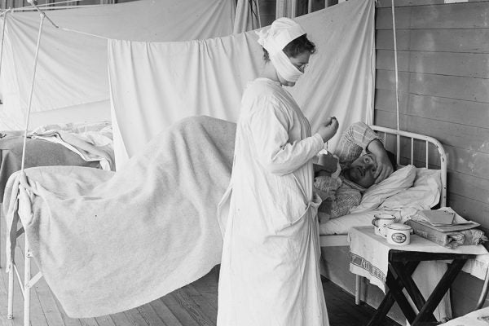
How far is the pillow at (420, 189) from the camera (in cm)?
346.3
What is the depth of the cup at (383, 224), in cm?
309.2
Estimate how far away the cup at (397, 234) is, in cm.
293.2
